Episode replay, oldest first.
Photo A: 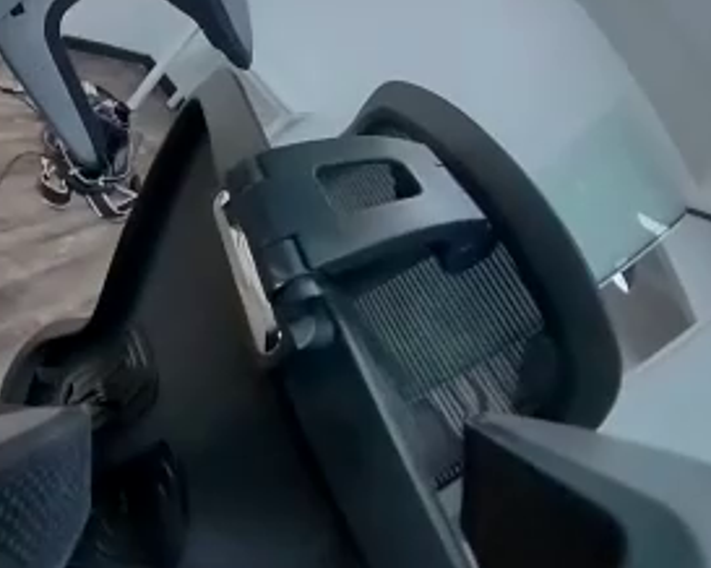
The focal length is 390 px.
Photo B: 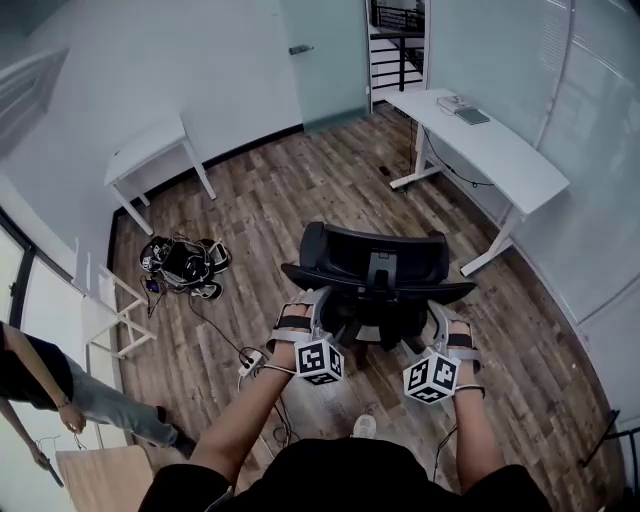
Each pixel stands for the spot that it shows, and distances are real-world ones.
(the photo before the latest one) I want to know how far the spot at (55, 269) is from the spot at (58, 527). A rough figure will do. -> 4 ft
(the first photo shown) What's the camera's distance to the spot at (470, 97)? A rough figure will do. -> 7 ft
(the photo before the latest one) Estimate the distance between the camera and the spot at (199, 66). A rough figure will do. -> 7 ft
